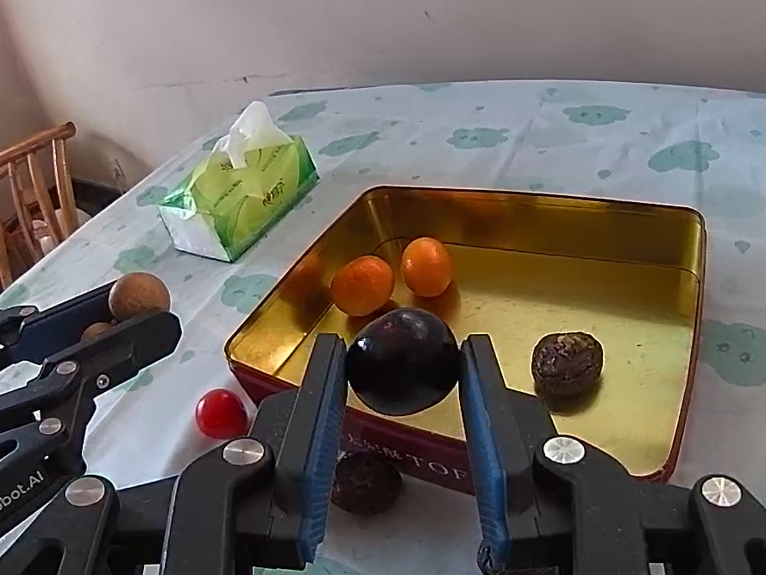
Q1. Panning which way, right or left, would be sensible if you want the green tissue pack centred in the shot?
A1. left

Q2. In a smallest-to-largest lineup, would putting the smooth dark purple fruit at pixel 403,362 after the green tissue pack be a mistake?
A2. yes

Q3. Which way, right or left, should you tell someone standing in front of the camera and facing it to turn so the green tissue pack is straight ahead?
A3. right

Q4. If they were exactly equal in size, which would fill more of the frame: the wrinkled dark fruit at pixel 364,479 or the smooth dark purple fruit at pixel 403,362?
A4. the smooth dark purple fruit

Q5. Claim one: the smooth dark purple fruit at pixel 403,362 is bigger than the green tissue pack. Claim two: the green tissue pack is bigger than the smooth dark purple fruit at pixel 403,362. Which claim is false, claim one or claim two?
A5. claim one

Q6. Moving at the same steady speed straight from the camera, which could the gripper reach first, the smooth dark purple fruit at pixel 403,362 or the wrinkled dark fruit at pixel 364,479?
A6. the smooth dark purple fruit

